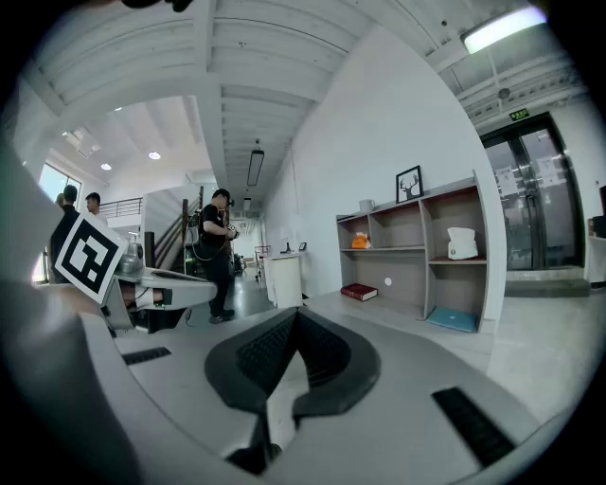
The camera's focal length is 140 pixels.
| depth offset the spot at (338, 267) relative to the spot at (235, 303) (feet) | -3.0 |
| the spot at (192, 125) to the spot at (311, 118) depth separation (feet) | 2.0 |
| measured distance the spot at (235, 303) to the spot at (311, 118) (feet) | 9.9 |
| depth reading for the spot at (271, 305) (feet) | 6.9 |
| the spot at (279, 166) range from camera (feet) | 9.5 |
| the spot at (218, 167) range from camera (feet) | 7.9 |
